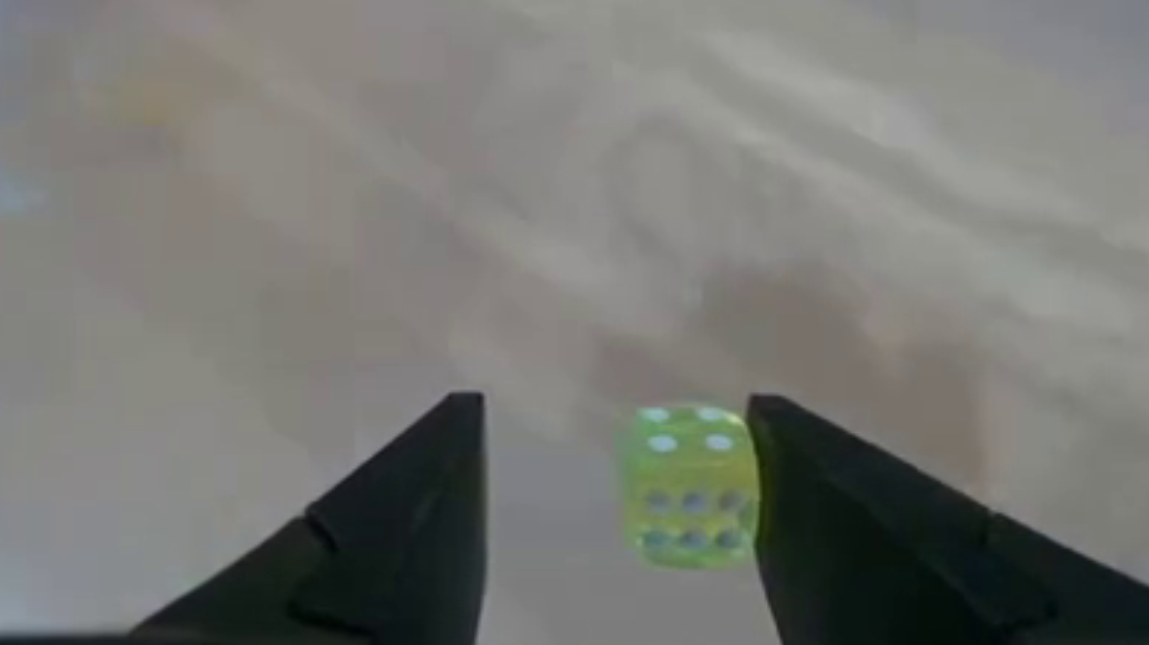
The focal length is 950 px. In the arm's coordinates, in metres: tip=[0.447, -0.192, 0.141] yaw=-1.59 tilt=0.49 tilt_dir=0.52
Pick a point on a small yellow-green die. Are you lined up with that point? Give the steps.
Small yellow-green die: pixel (687, 482)
Spot straight below the gripper: (630, 435)
Gap right in the image ~ 0.006 m
Gap up in the image ~ -0.006 m
Image right, in the arm's axes = (cos(yaw), sin(yaw)) = (cos(-1.59), sin(-1.59)) = (-0.019, -1.000)
Image up, in the arm's axes = (-sin(yaw), cos(yaw)) = (1.000, -0.019)
Move = gap right * image right + gap up * image up = 0.006 * (-0.019, -1.000) + (-0.006) * (1.000, -0.019) = (-0.006, -0.006) m
Target = tip + move = (0.447, -0.192) + (-0.006, -0.006) = (0.441, -0.198) m
Length of the move = sqrt((-0.006)**2 + (-0.006)**2) = 0.008 m
Lined up (within 0.02 m)? 0.008 < 0.02, so yes
